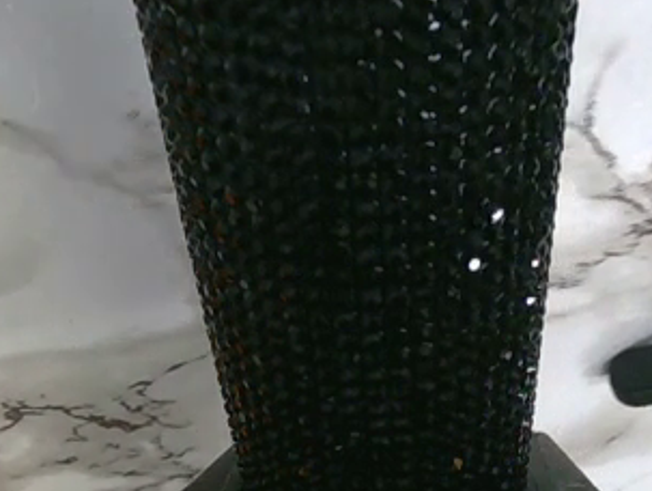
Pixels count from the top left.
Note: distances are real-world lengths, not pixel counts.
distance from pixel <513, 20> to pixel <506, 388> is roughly 4.1 cm
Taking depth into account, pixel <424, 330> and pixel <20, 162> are 9.5 cm apart.
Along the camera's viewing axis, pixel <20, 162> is 15.3 cm out.
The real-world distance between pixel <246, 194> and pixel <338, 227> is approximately 0.9 cm.
